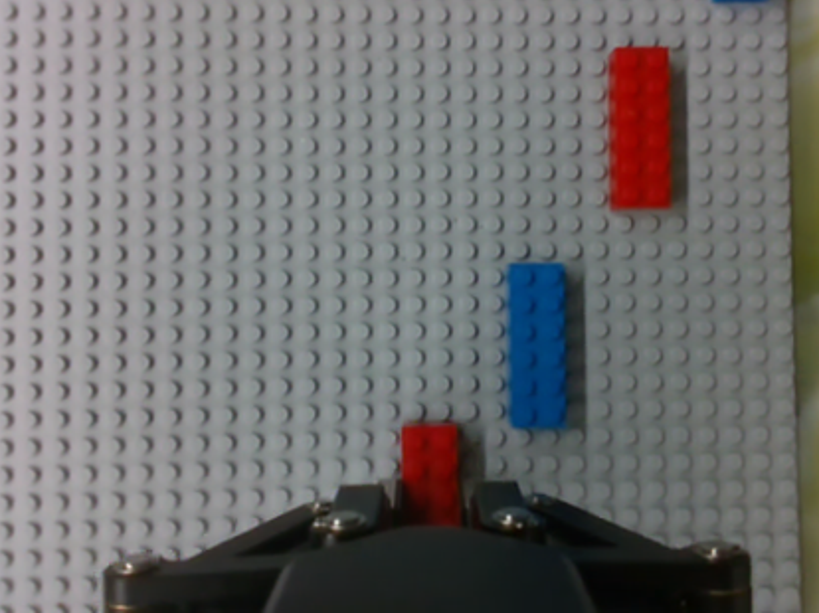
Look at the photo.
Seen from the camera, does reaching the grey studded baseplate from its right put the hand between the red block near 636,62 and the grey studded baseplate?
Yes
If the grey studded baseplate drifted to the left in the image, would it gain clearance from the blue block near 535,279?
Yes
